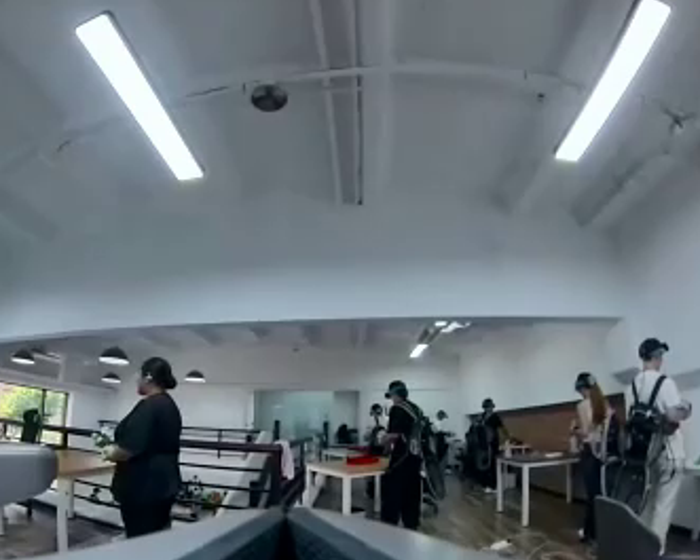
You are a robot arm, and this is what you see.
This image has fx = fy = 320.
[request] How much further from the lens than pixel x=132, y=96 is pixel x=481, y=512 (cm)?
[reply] 211 cm
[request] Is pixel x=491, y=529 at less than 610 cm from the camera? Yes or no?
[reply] yes
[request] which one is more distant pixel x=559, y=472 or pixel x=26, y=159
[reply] pixel x=559, y=472
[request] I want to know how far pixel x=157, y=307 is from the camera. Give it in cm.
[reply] 304 cm
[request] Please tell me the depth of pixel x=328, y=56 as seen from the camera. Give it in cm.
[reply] 220 cm
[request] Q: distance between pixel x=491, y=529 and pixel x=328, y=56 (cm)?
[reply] 480 cm
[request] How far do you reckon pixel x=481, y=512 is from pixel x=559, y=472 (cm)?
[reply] 165 cm
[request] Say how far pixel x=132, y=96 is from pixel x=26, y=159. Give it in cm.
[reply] 248 cm
